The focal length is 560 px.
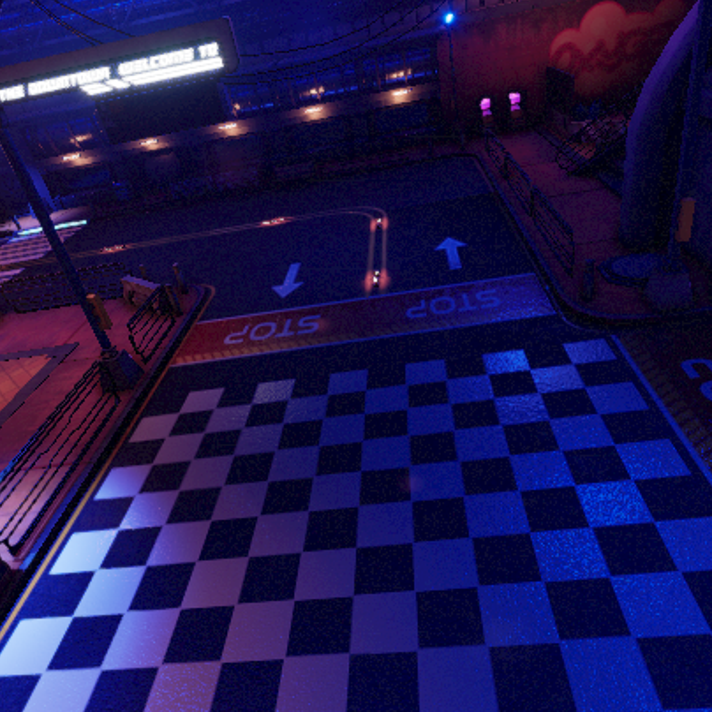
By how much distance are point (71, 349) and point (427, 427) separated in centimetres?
1194

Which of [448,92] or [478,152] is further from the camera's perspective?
[448,92]

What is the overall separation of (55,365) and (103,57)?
908 centimetres

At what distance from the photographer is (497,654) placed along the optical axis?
6.99 m

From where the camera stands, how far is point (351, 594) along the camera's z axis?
8.17 m

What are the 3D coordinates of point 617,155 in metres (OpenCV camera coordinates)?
(10.30, -7.78, 22.71)

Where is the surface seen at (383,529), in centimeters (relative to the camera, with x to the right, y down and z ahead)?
(45, 290, 916)

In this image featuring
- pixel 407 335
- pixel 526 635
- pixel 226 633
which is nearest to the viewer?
pixel 526 635

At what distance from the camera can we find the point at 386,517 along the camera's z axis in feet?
30.8

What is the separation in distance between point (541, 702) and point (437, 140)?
106ft

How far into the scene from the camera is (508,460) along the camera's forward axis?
10.0 m

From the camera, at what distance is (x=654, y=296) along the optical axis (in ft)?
43.2

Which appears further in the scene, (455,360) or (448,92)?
(448,92)

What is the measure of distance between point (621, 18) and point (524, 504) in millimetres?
31058

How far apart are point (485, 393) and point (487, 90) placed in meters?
26.0

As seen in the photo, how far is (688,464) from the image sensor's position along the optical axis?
9.18 meters

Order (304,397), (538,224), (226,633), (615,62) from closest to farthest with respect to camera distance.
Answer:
(226,633) < (304,397) < (538,224) < (615,62)

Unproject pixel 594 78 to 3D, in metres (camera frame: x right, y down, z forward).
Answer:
(13.02, -15.00, 31.75)

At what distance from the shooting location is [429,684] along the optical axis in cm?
682

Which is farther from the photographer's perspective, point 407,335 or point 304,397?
point 407,335

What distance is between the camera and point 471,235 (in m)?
20.2

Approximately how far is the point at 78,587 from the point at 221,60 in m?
9.82

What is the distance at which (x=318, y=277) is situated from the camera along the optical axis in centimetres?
1940
